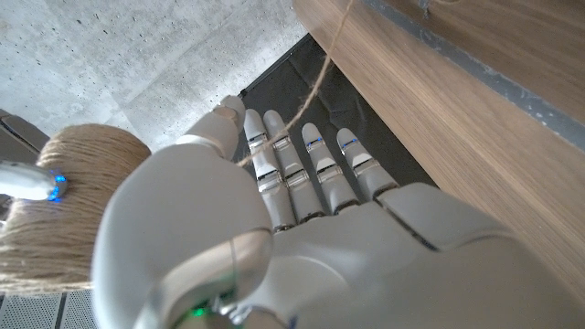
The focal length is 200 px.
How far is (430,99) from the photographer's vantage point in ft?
0.947

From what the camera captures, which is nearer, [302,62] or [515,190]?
[515,190]

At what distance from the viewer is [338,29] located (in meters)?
0.429

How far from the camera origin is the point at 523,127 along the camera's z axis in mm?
185

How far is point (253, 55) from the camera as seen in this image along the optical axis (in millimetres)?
834

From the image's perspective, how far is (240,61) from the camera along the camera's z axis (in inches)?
32.85

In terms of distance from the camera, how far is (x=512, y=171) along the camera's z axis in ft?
0.724

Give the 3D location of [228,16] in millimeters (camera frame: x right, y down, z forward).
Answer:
(-209, -489, 707)

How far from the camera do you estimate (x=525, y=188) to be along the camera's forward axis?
216 millimetres

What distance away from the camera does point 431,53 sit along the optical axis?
0.242m

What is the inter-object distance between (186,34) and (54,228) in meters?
0.772

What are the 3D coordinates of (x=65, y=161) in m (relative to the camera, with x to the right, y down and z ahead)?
(-0.142, -0.005, 0.130)

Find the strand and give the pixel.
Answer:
(303, 110)

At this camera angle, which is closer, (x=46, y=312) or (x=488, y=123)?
(x=488, y=123)

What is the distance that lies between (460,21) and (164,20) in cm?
79.2

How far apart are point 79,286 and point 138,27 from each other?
0.789 meters

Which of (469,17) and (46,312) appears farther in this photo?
(46,312)

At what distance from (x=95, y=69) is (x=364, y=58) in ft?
2.794
